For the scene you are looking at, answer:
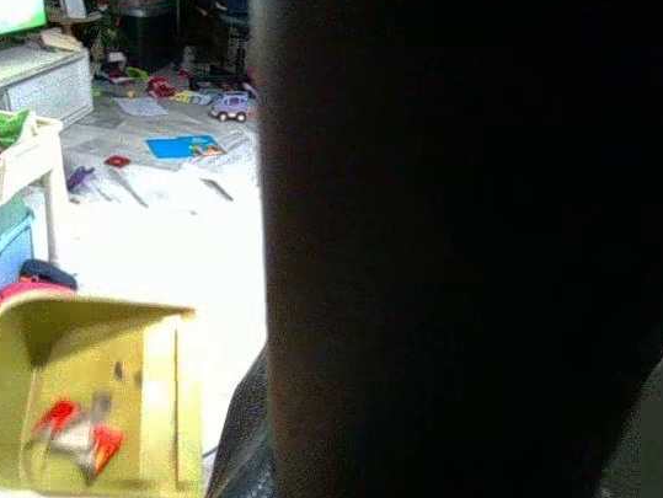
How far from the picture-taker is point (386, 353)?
6.1 cm

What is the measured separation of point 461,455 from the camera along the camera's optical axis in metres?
0.063

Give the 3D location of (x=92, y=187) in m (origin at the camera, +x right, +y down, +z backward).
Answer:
(-0.652, -0.168, -1.357)

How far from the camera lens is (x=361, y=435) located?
0.066 meters

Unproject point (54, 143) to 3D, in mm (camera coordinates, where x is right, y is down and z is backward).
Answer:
(-512, -196, -920)

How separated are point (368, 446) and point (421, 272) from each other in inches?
1.03

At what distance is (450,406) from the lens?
61mm

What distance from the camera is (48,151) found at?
0.903 meters

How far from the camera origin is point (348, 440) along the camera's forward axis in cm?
6.7

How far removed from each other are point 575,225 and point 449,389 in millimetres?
24

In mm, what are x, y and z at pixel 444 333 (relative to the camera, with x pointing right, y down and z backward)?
(13, 10, -58)

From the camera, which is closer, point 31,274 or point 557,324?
point 557,324

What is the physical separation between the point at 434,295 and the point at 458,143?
0.67 inches

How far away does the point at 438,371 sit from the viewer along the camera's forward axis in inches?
2.35

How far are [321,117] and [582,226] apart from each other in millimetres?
30

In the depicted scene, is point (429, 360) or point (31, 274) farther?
point (31, 274)

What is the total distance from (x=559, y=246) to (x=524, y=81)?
0.057 ft

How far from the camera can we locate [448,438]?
0.206 ft

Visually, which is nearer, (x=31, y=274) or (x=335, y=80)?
(x=335, y=80)

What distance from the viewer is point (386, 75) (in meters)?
0.052

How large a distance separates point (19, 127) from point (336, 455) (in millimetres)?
992
